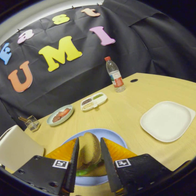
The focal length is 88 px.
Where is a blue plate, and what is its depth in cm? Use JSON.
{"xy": [114, 136], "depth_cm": 20.6}
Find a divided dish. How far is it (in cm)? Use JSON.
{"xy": [93, 101], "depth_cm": 50.9}
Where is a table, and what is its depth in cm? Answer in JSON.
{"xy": [133, 109], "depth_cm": 31.4}
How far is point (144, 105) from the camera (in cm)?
29.8
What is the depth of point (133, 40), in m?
0.63
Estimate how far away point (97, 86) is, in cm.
79.9
